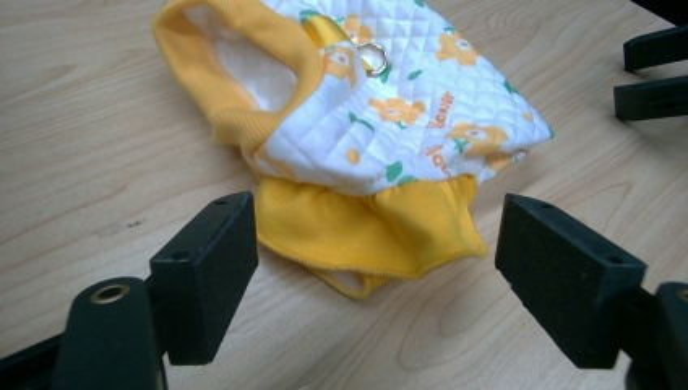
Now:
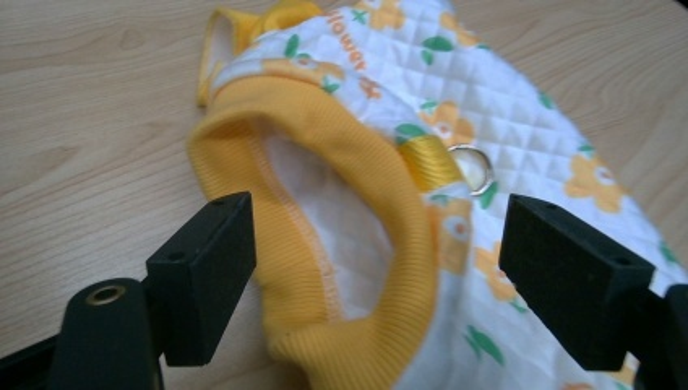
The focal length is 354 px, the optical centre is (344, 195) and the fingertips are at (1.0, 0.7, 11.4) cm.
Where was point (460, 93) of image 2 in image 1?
[358, 6]
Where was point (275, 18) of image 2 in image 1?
out of view
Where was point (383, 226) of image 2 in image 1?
[294, 72]
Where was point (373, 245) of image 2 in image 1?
[289, 88]
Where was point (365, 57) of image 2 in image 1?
out of view
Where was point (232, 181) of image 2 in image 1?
[188, 60]
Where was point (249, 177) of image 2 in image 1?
[200, 60]
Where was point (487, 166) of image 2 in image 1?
[384, 55]
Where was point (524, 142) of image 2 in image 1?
[407, 33]
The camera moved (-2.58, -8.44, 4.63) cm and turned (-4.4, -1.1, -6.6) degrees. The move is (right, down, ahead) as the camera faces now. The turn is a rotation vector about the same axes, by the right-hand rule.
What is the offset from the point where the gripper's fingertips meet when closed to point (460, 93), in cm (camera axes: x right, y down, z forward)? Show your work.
Same point in image 1: (358, 6)
Lens distortion: small
Without the rotation = (358, 6) rotated by (4.4, 1.1, 6.6) degrees = (390, -27)
Parallax in y = -27 - 93 = -120 px
Pixels from centre = -27 - 195 = -222 px
Depth = (focal length * move down - pixels from centre * move ahead) / parallax = (354 * (-8.44) - (-222) * 4.63) / (-120) = (-2987.76 - (-1027.86)) / (-120) = -1959.9 / (-120) = 16.3 cm
Right of the camera = (x - centre x) * depth / focal length = (460 - 344) * 16.3 / 354 = 5.3 cm
Down from the camera = (y - centre y) * depth / focal length = (93 - 195) * 16.3 / 354 = -4.7 cm
Offset = (right, down, depth) - fingertips = (5.3, -4.7, 16.3) - (1.0, 0.7, 11.4) = (4.3, -5.4, 4.9) cm
Is that point where the fingertips would close? no
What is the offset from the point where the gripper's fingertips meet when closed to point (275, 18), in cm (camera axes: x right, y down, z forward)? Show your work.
Same point in image 1: out of view, so can't triangulate
Depth by eye ~ 17.3 cm
Right of the camera = (x - centre x) * depth / focal length = (275 - 344) * 17.3 / 354 = -3.4 cm
Down from the camera = (y - centre y) * depth / focal length = (18 - 195) * 17.3 / 354 = -8.7 cm
Offset = (right, down, depth) - fingertips = (-3.4, -8.7, 17.3) - (1.0, 0.7, 11.4) = (-4.4, -9.4, 5.9) cm
Is that point where the fingertips would close? no
